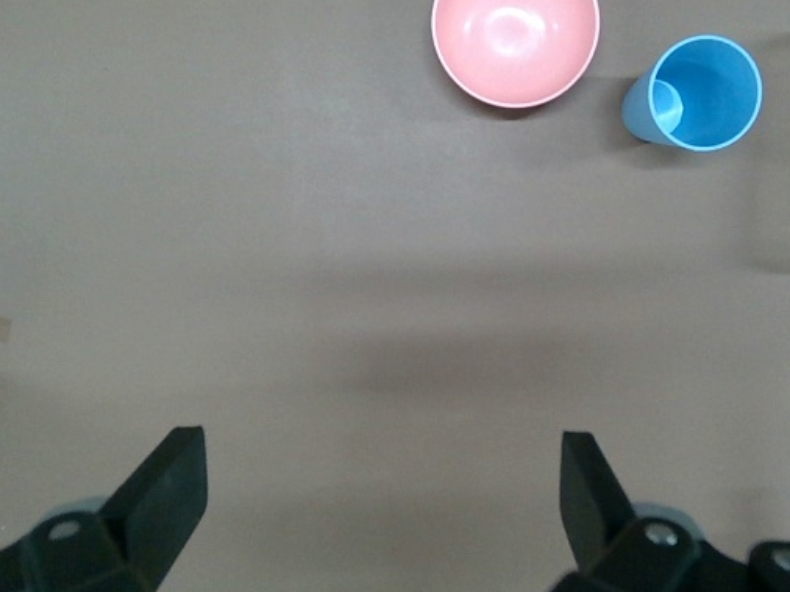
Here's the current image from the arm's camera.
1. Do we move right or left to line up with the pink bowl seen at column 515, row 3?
right
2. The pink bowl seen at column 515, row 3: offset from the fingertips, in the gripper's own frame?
right: 9.0 cm, up: 20.7 cm and forward: 38.2 cm
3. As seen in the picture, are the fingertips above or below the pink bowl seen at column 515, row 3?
below
